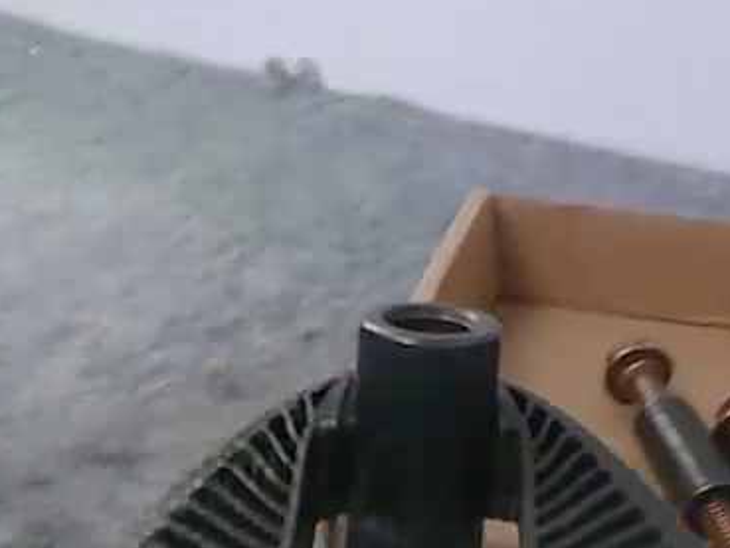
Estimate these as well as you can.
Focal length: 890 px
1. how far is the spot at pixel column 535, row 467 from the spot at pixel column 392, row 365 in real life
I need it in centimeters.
2.1 cm.
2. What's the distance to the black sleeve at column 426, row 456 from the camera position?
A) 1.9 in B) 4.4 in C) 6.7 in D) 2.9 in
B)
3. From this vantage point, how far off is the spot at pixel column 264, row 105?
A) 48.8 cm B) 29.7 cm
A)
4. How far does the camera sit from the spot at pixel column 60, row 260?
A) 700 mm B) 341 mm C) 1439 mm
B)
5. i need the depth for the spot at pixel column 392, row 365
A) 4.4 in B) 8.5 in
A)
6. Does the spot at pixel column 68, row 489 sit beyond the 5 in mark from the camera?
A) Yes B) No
A)
